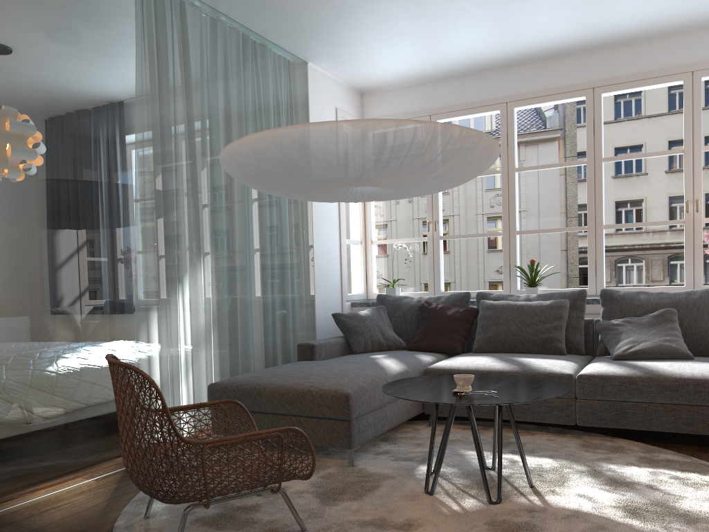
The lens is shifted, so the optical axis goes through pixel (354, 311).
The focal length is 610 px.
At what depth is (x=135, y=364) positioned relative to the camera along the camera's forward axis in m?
3.39

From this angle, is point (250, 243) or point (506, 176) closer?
point (250, 243)

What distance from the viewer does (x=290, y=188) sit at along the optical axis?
311cm

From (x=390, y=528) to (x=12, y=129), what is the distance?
7.88ft

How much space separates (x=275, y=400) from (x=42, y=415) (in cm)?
115

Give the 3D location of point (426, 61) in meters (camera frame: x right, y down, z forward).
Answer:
(0.60, -2.07, 5.06)

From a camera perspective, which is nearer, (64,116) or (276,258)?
(64,116)

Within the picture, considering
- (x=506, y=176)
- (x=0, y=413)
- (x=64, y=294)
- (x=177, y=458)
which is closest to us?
(x=177, y=458)

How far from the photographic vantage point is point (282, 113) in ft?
15.3

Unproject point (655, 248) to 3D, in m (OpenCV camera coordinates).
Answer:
(26.32, -5.57, 53.56)

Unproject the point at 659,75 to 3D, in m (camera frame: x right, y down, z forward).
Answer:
(2.31, -1.79, 4.64)

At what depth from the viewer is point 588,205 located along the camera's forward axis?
4.93 meters

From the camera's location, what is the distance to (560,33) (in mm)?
4559

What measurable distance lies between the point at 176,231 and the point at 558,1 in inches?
114

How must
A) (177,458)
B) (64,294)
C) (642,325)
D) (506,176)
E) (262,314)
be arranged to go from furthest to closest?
(506,176), (262,314), (642,325), (64,294), (177,458)

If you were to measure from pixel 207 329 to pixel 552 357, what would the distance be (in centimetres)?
228

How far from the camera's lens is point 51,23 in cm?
295

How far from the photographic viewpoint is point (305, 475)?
234 cm

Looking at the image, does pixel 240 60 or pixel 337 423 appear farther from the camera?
pixel 240 60

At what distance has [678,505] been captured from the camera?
2.51 meters

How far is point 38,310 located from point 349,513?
1727 millimetres

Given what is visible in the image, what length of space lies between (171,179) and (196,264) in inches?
21.1

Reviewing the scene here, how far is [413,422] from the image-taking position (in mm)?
4195
